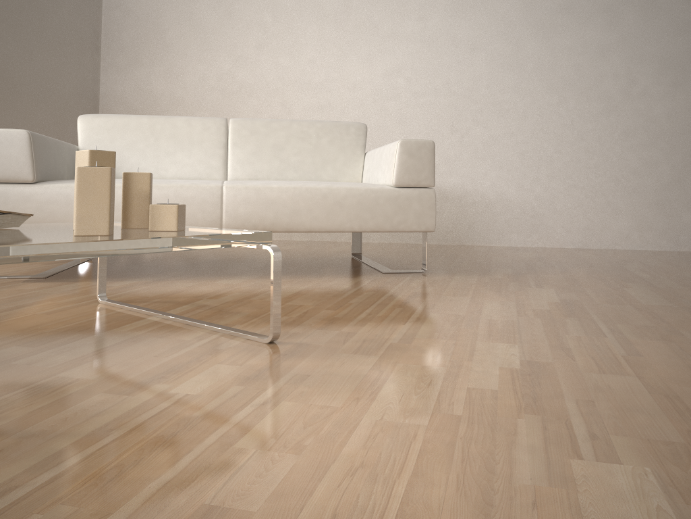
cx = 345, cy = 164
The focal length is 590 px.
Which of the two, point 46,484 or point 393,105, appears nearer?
point 46,484

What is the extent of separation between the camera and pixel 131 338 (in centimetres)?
137

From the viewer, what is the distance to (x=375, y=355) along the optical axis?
48.7 inches

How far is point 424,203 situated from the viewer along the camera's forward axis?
2.48 meters

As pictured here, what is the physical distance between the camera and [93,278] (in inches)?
93.1

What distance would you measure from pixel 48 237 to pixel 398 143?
1595 millimetres

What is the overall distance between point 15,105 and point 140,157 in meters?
1.88

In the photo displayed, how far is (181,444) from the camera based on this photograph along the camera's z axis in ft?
2.58

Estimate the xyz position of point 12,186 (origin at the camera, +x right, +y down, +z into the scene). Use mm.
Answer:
(-1249, 83, 2216)

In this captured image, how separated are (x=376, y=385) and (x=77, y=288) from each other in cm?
147

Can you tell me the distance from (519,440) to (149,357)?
2.47ft

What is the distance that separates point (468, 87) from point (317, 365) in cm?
335

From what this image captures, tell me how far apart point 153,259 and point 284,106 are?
6.14 ft

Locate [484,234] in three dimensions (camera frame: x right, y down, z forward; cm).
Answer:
(98, 49, 414)

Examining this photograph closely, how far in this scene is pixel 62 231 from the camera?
1.30 meters

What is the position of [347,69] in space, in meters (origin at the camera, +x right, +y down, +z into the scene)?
(0.01, -0.72, 4.47)

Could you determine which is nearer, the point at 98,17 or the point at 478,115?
the point at 478,115

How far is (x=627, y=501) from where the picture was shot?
0.65 metres

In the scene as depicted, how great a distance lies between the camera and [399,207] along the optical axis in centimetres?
246

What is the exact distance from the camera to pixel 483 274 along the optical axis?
256cm

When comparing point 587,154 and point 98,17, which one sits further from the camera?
point 98,17

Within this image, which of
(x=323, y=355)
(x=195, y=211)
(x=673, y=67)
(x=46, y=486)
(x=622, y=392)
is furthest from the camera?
(x=673, y=67)

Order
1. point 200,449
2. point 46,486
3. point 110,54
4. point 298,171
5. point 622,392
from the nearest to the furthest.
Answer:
point 46,486, point 200,449, point 622,392, point 298,171, point 110,54
